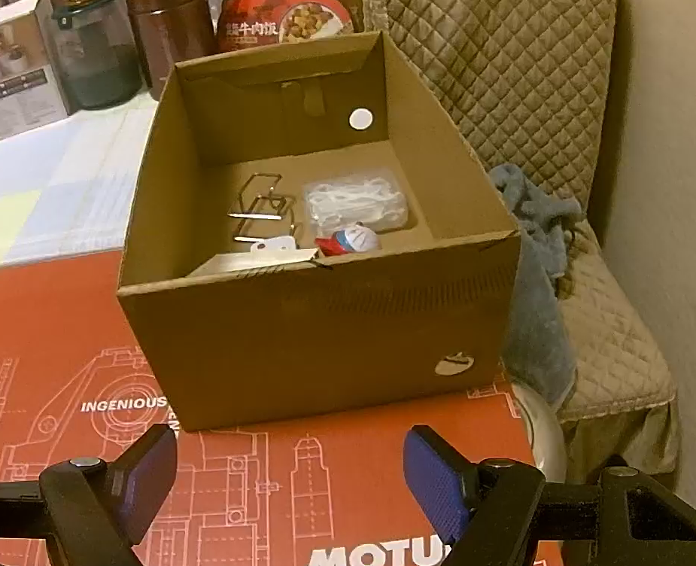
What's the camera's distance to the surface at 192,461?

The distance from the camera to the surface at 192,461 comes out to 13.3 inches.

depth from camera for the surface at 287,209

The camera is separated from the surface at 287,209 by 20.6 inches.

Hey, which is nearer the camera, the surface at 442,490 or the surface at 398,360?

Of the surface at 442,490 and the surface at 398,360, the shallower in depth is the surface at 442,490.

Tell me how far it is between the surface at 287,209 and the surface at 464,483.

The distance from the surface at 287,209 to the surface at 464,483 is 17.7 inches.

How much is the distance from the surface at 442,490 to the surface at 342,222?

Straight-line distance, the surface at 442,490 to the surface at 342,222: 15.1 inches.

Compute the norm of the vector from the surface at 192,461 to the surface at 250,21.

The segment joining the surface at 192,461 and the surface at 250,21 has a length of 23.7 inches.

How far does the camera sit from the surface at 250,21?

The surface at 250,21 is at a depth of 27.9 inches.

